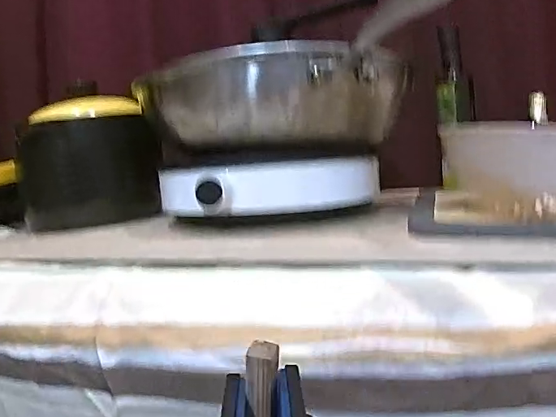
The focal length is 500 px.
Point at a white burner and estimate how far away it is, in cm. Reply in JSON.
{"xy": [266, 188], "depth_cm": 46.1}
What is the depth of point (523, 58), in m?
0.691
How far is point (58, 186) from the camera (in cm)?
60.7
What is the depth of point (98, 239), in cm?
56.4
